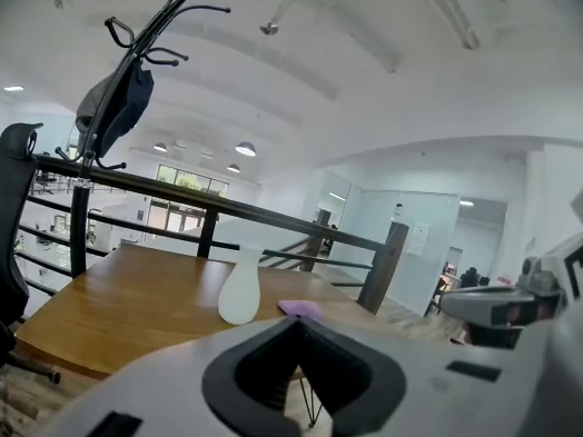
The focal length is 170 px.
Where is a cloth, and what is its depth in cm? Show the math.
Location: (300, 309)
Endpoints: (278, 305), (320, 311)
Apparent size = √((320 - 278)² + (311 - 305)²) = 42 px
Physical size ≈ 13.7 cm
Depth = focal length × physical size / apparent size = 170 × 13.7 / 42 = 55.5 cm
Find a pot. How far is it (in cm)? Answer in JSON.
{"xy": [240, 291], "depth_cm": 37.7}
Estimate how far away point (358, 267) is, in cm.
141.9
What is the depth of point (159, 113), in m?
3.823
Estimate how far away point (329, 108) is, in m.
3.128
